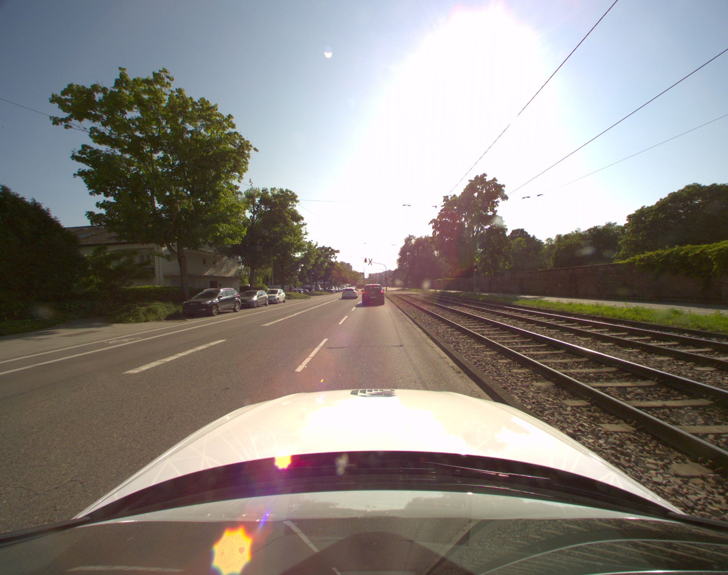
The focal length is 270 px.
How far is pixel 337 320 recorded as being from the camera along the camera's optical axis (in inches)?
462

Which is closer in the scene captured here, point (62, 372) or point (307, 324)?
point (62, 372)

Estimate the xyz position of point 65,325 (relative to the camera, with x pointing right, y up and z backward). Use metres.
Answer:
(-14.53, -1.88, -13.04)

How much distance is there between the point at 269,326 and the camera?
10415 mm

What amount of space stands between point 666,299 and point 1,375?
2297 centimetres

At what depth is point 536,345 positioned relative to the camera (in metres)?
6.66

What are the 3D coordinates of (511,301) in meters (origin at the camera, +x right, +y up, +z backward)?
(8.87, -0.99, -17.03)

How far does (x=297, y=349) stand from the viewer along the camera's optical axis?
6.44 m

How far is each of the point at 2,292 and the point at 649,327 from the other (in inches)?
978

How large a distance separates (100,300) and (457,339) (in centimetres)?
2085

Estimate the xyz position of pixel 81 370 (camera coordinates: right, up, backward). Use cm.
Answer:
(-548, -159, -519)

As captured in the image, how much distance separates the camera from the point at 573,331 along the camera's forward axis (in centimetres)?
802

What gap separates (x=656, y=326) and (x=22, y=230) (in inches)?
987

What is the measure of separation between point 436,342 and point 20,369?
30.4 feet

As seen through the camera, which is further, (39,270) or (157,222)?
(157,222)

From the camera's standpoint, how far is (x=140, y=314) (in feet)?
47.4

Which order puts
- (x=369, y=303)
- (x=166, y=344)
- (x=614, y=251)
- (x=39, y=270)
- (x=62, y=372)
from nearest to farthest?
1. (x=62, y=372)
2. (x=166, y=344)
3. (x=39, y=270)
4. (x=369, y=303)
5. (x=614, y=251)

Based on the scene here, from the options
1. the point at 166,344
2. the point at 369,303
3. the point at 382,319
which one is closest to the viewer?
the point at 166,344

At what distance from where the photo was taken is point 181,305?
17954 mm

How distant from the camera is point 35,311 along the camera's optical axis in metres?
13.2

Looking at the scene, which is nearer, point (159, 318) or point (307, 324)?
point (307, 324)

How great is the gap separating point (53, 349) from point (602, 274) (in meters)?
25.9

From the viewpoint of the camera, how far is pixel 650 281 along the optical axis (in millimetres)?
13958
